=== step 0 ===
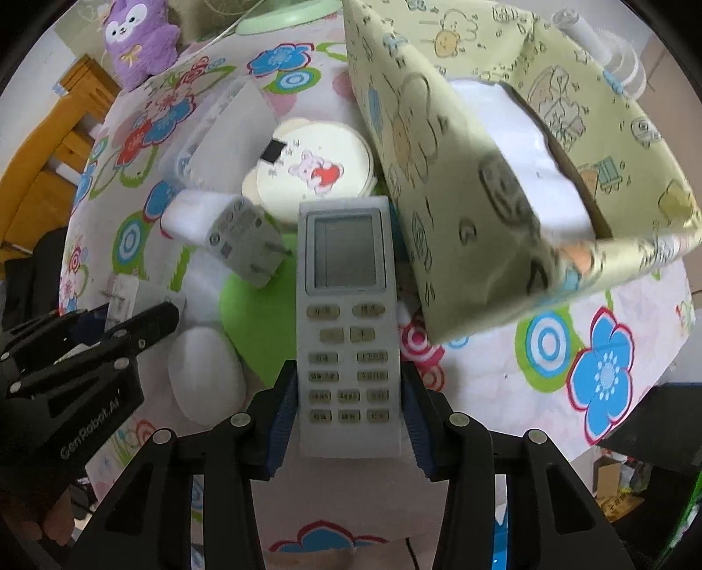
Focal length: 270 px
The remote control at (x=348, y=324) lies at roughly 4in from the camera.
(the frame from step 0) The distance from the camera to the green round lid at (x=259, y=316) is 5in.
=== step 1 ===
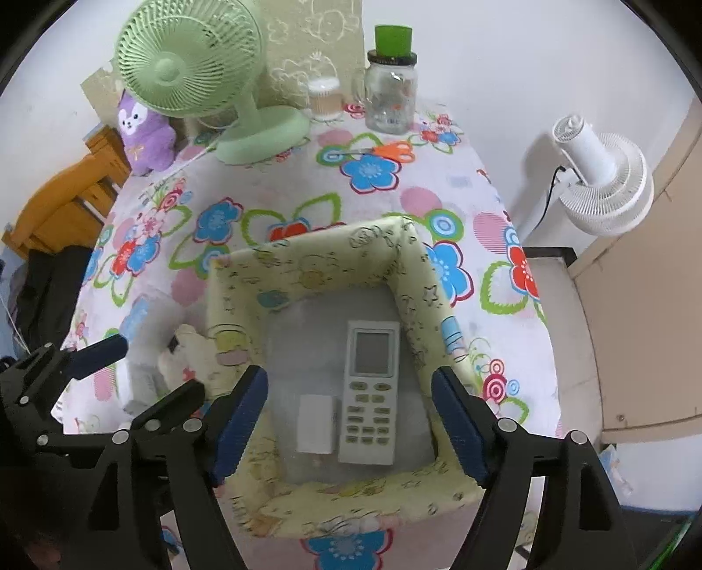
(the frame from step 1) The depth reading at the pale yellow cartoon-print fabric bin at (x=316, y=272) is 8in.
